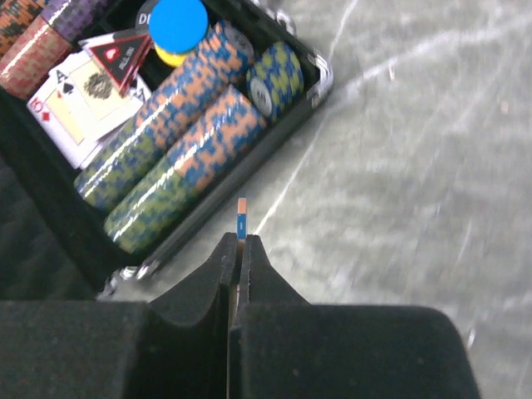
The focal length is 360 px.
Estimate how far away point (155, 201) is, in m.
0.250
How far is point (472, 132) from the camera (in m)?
0.243
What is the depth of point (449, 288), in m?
0.233
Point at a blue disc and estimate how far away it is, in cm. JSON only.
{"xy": [186, 25], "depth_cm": 29.1}
